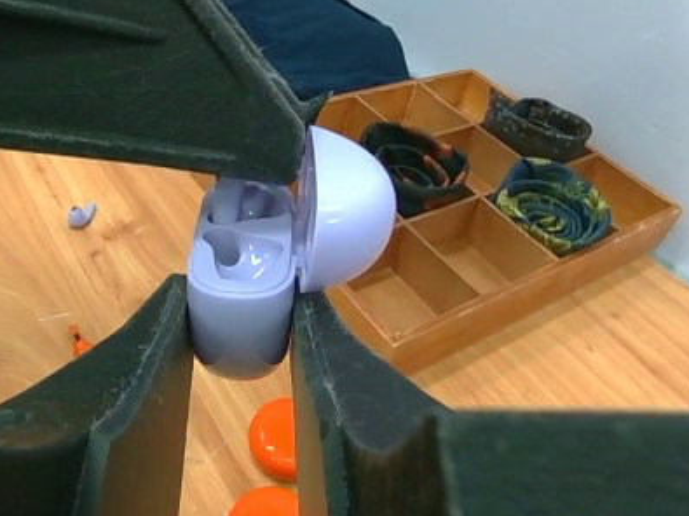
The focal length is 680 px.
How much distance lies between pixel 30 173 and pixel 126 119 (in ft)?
1.546

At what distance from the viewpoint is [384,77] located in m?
0.707

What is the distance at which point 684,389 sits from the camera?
0.524 metres

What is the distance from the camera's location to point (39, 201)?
20.20 inches

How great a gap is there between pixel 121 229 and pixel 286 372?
17.6 cm

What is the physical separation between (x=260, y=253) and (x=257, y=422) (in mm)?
286

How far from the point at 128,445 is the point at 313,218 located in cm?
5.4

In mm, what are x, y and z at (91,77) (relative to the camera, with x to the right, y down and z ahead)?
(-46, -32, 116)

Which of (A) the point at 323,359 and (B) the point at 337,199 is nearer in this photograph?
(A) the point at 323,359

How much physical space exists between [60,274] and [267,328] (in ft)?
1.273

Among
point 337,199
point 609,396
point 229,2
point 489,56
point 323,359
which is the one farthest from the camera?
point 229,2

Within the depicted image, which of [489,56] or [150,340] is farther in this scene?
[489,56]

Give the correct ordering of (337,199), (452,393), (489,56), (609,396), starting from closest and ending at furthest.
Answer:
(337,199)
(452,393)
(609,396)
(489,56)

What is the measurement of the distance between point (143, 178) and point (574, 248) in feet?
1.148

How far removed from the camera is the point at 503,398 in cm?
47.8

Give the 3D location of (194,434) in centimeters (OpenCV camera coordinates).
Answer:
(-8.9, 10.4, 40.0)

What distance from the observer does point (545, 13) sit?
0.688 meters

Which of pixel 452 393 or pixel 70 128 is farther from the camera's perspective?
pixel 452 393

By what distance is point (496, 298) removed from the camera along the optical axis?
1.574ft

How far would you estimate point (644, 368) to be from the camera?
1.742 feet

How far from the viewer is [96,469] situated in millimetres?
64

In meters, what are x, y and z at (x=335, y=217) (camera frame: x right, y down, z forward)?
(-0.002, -0.007, 0.117)

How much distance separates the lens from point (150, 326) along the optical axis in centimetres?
11.0
